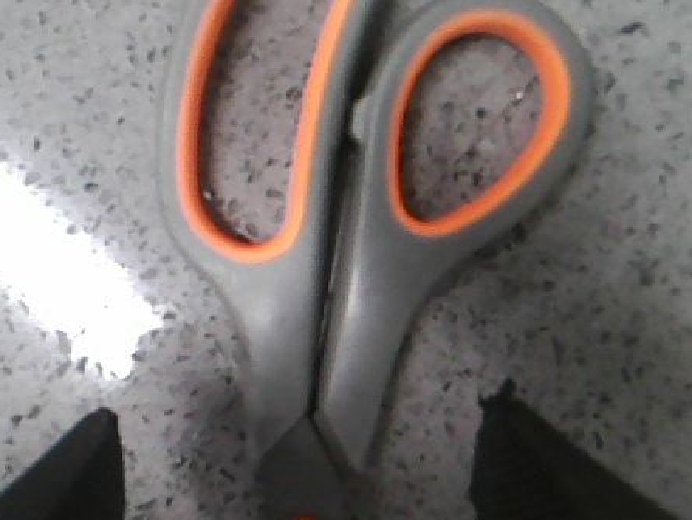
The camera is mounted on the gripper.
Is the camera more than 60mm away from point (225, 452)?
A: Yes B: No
A: Yes

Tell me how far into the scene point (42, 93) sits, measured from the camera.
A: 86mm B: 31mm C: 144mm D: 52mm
C: 144mm

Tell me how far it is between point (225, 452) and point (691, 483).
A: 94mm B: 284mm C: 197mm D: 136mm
A: 94mm

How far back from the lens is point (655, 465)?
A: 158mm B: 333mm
A: 158mm

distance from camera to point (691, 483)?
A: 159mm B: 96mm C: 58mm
A: 159mm

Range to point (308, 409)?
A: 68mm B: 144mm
B: 144mm

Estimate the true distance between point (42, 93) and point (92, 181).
19mm.

